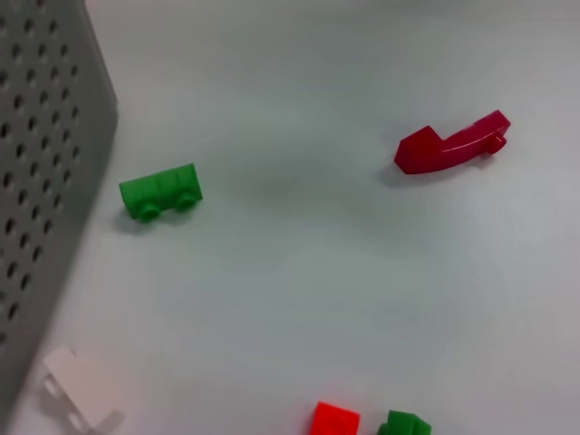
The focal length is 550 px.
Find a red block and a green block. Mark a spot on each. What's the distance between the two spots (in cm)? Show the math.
Red block: at (450, 146), depth ≈ 23.6 cm
Green block: at (161, 192), depth ≈ 22.5 cm
Difference in the image plane ≈ 12.2 cm
Depth difference = 23.6 − 22.5 = 1.1 cm
Distance = √(difference in the image plane² + depth difference²) = √(12.2² + 1.1²) = 12.2 cm
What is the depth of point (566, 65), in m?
0.274
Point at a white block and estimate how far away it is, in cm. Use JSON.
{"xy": [77, 391], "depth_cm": 19.1}
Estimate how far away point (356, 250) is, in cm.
23.0
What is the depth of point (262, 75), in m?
0.272
